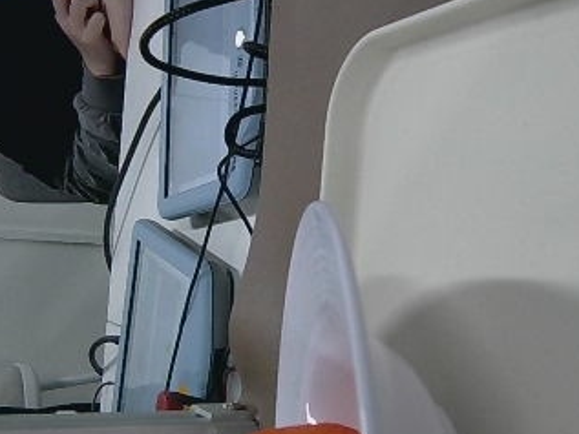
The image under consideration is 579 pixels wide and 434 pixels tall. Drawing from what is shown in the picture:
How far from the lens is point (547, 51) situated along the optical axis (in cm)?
24.5

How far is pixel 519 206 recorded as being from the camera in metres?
0.251

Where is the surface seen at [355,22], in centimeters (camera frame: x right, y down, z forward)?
(2.7, -8.1, 35.1)

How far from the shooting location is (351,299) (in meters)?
0.199

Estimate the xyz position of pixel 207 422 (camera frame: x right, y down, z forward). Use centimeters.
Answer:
(-3.8, 9.6, 39.5)

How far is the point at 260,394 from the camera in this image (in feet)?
1.317

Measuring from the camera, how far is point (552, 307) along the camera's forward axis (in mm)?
235

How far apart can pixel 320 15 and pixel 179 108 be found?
460mm

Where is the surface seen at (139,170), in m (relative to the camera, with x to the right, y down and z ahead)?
(-0.177, -0.055, 1.006)

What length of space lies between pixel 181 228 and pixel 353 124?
1.724 ft

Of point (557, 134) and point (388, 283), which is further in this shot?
point (388, 283)

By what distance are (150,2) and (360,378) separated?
2.959ft

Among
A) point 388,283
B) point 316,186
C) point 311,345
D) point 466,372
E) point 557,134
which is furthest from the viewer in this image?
point 316,186

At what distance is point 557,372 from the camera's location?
0.760 feet

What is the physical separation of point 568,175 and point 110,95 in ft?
3.272

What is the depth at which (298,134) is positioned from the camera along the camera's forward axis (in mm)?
390

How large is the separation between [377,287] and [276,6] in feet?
0.574

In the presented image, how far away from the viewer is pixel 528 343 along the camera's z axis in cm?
24.3

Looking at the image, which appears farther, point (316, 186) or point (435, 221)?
point (316, 186)

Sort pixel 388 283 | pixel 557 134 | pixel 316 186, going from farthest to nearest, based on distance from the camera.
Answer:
pixel 316 186 > pixel 388 283 > pixel 557 134

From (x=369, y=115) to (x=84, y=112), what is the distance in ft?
3.010

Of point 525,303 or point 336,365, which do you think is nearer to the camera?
point 525,303

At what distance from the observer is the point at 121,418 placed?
1.274ft
